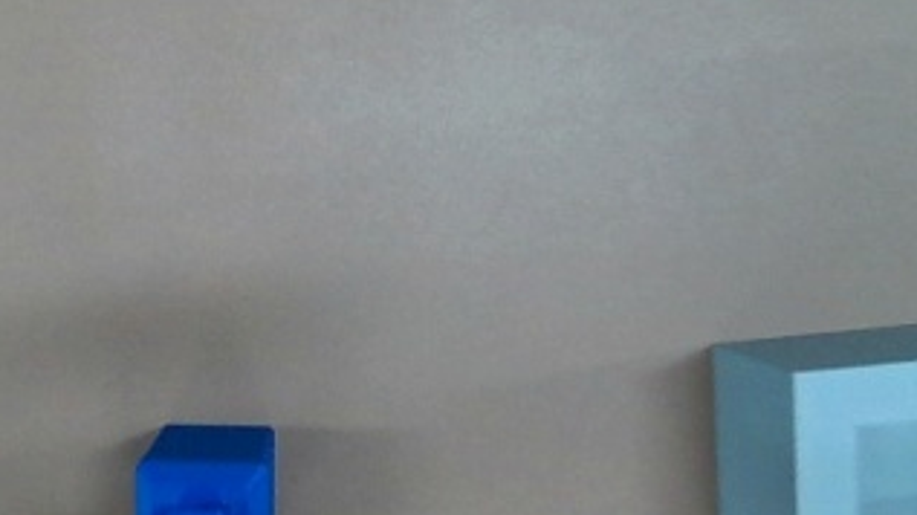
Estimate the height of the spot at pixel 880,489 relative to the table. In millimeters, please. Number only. 68
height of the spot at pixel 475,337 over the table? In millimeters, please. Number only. 0
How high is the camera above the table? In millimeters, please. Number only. 437
